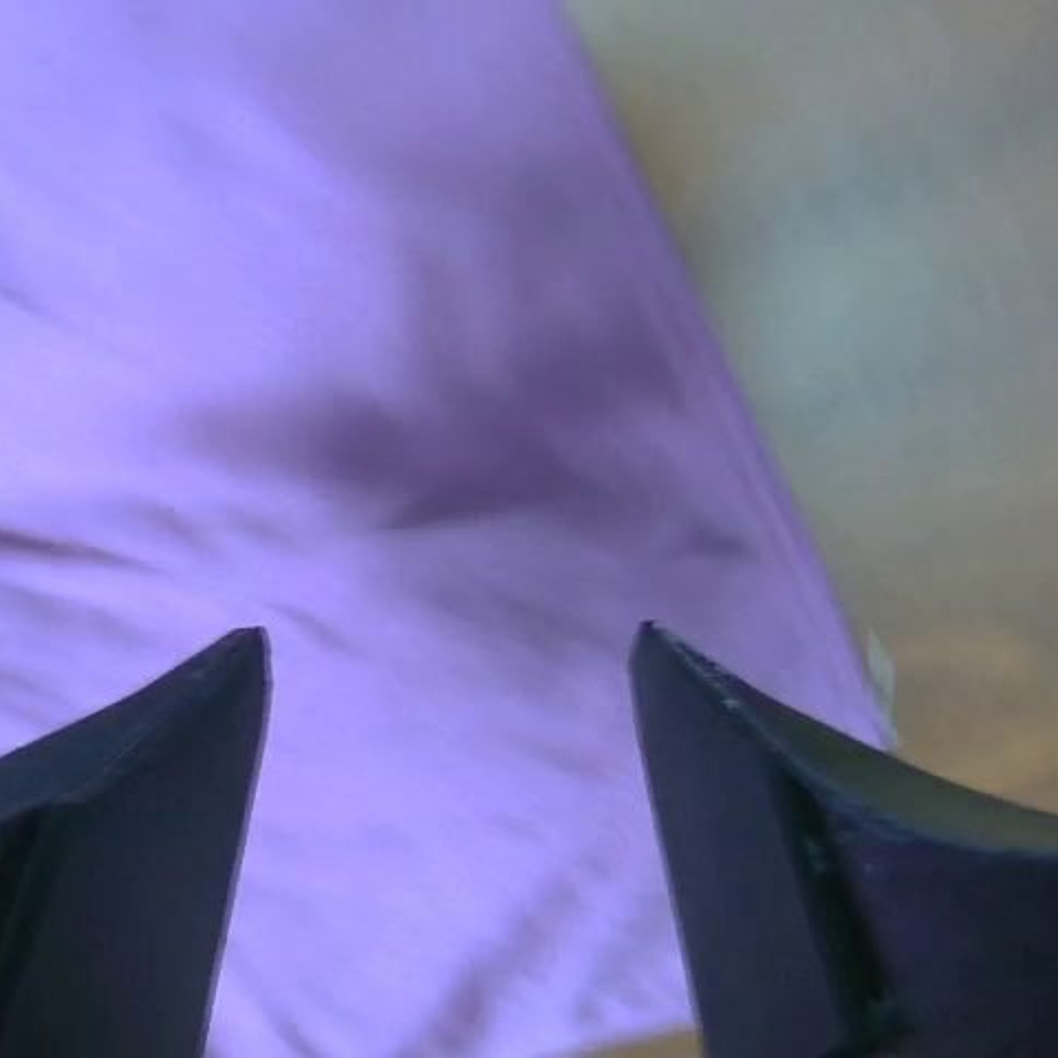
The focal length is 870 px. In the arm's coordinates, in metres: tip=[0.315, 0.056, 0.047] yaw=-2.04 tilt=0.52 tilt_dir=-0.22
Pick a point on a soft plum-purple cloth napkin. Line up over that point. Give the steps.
Soft plum-purple cloth napkin: at (166, 325)
Going straight down, the gripper lands at: (471, 574)
Error right in the picture ≈ -0.058 m
Error up in the picture ≈ 0.050 m
Picture right, in the arm's axes = (cos(yaw), sin(yaw)) = (cos(-2.04), sin(-2.04)) = (-0.452, -0.892)
Picture up, in the arm's axes = (-sin(yaw), cos(yaw)) = (0.892, -0.452)
Move = error right × picture right + error up × picture up = -0.058 × (-0.452, -0.892) + 0.050 × (0.892, -0.452) = (0.071, 0.029) m
Target = tip + move = (0.315, 0.056) + (0.071, 0.029) = (0.386, 0.085) m
Distance to move = √(0.071² + 0.029²) = 0.077 m
Lined up before moving (within 0.02 m)? 0.077 ≥ 0.02, so no
